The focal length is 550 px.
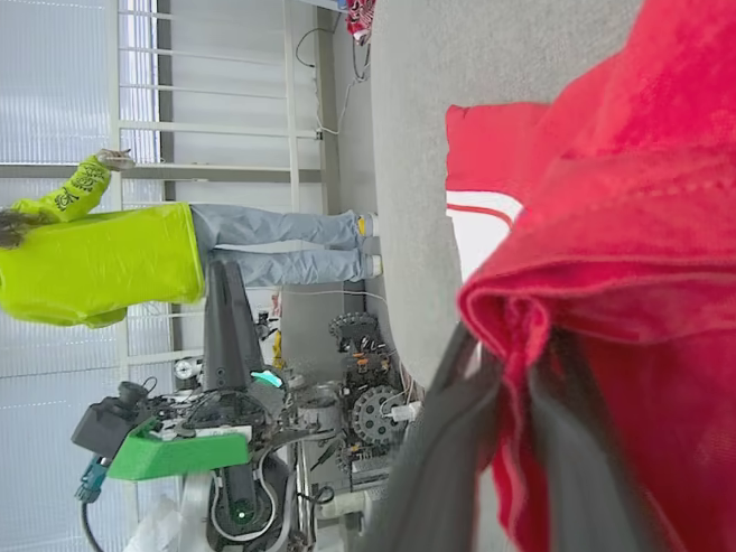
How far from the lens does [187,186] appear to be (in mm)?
3469

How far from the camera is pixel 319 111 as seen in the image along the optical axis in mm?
3636

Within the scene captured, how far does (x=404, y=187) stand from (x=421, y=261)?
0.069m

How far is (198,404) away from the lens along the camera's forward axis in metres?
0.367

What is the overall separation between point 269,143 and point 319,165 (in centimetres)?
32.1

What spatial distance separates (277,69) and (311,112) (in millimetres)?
322

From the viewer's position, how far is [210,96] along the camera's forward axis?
11.496ft

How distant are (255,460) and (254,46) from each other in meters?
3.547

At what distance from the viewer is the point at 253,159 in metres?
3.572

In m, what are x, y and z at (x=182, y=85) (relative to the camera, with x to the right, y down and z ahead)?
(-1.055, -1.109, 3.458)

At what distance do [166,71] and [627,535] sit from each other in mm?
3768

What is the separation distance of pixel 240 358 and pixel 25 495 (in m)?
3.447

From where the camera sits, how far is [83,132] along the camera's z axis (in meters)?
3.322

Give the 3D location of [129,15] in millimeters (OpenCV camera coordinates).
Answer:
(-1298, -1449, 3322)

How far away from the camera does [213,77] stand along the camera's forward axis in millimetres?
3497

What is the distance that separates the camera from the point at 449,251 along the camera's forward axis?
390mm

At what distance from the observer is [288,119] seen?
3593 mm

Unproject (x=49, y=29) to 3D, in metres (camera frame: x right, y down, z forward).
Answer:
(-1.662, -1.313, 3.255)
